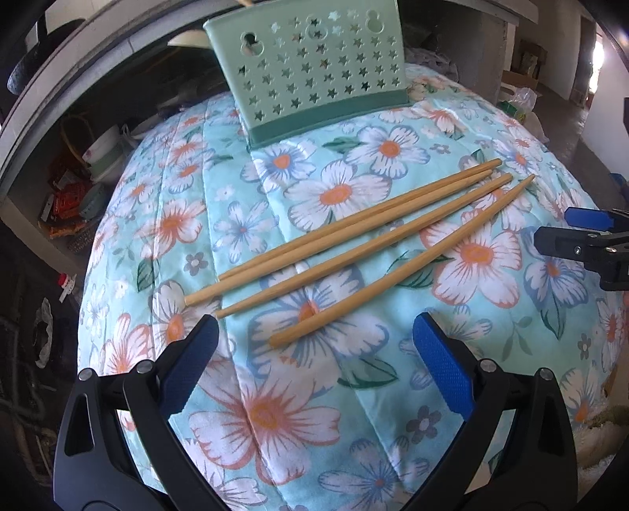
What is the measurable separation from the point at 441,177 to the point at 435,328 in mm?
114

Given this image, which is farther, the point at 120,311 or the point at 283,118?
the point at 283,118

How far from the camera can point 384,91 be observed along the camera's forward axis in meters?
0.206

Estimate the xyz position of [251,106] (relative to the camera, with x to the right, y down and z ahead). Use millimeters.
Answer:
(-60, -133, 189)

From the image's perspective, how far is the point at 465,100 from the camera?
0.777ft

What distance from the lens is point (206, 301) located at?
126 millimetres

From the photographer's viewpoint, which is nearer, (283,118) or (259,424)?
(259,424)

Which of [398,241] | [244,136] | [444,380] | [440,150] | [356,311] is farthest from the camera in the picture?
[244,136]

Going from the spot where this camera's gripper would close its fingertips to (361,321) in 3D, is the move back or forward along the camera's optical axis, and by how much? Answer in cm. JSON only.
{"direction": "back", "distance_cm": 1.9}

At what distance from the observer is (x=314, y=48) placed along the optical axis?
16.0 cm

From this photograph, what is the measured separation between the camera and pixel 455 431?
0.073m

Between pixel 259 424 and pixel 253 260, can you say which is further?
pixel 253 260

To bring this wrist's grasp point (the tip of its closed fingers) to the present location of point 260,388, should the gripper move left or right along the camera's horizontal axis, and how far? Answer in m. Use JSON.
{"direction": "left", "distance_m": 0.025}

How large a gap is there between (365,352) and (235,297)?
0.074m

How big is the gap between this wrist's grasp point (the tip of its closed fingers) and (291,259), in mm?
33

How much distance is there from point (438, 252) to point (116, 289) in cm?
22.7

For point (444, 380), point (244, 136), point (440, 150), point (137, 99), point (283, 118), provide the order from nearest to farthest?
point (444, 380)
point (440, 150)
point (283, 118)
point (244, 136)
point (137, 99)

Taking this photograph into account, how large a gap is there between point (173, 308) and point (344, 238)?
11.1 centimetres

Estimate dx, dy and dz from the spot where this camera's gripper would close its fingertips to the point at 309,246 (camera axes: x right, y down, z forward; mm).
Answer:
(-3, -37, 5)

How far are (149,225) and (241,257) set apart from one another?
10.6 centimetres

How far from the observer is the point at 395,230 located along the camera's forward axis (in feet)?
0.438

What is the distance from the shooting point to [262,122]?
204mm

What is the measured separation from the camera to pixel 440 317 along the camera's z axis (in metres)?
0.105

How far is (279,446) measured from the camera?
77mm

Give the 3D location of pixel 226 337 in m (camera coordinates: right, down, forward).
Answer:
(-0.046, 0.045, 0.112)

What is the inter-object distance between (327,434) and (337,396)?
0.018m

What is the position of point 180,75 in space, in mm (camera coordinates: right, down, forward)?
(-430, -556, 524)
